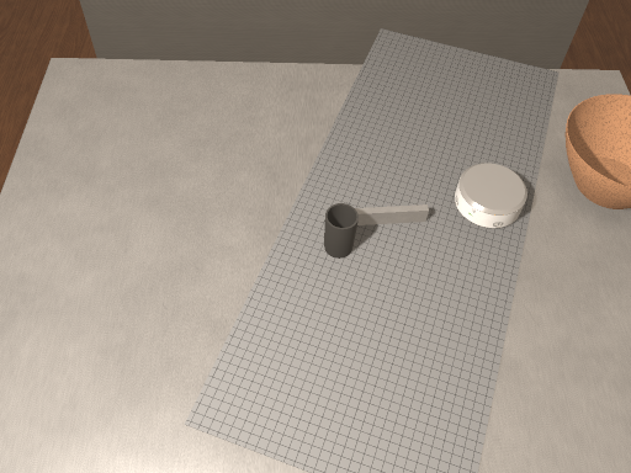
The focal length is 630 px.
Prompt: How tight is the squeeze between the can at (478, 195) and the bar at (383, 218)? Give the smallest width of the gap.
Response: About 4.4 centimeters.

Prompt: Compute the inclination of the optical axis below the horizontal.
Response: About 54 degrees.

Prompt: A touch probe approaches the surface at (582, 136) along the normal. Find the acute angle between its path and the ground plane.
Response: About 28 degrees.

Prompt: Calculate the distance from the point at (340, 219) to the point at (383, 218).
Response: About 6.2 centimeters.

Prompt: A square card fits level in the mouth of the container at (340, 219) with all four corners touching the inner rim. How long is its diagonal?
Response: About 3.3 centimeters.

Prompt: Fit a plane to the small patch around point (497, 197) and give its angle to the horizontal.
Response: About 0 degrees.

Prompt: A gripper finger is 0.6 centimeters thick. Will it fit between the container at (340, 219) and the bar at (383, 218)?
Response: Yes.

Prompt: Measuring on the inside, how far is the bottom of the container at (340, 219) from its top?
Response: About 5.6 centimeters.

